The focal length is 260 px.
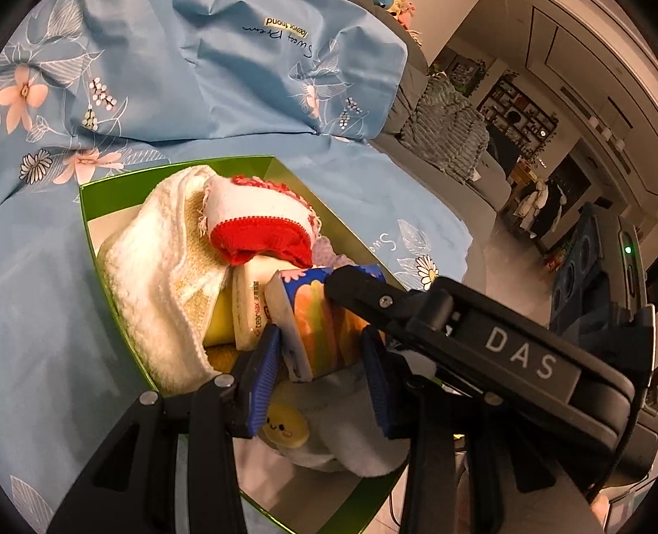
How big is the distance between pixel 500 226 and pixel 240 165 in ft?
13.025

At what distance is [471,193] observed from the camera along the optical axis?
1014mm

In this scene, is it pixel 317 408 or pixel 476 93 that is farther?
pixel 476 93

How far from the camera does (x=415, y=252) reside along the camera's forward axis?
397 millimetres

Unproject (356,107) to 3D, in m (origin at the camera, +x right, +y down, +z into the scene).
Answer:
(0.070, -0.397, 0.560)

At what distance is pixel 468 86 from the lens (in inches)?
121.09

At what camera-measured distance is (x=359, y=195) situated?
438 mm

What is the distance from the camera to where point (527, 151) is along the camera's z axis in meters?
3.195

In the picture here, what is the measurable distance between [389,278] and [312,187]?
0.716ft

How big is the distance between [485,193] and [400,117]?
1.845 feet

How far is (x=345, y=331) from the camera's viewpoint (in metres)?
0.123

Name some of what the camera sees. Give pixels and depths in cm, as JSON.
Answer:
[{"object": "white towel", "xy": [154, 286], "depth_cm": 10.9}, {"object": "open green box", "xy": [119, 192], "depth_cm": 14.9}, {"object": "light blue floral sheet", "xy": [196, 94], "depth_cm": 29.7}, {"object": "white tissue pack", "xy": [250, 307], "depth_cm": 12.9}, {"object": "yellow smiley", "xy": [281, 426], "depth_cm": 11.7}]

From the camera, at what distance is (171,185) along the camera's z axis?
134 mm

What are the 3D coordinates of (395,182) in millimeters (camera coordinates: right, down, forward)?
(151, -191, 559)

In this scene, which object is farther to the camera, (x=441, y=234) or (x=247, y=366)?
(x=441, y=234)

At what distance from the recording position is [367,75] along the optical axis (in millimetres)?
482

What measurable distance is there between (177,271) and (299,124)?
0.514 m

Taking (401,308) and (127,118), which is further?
(127,118)
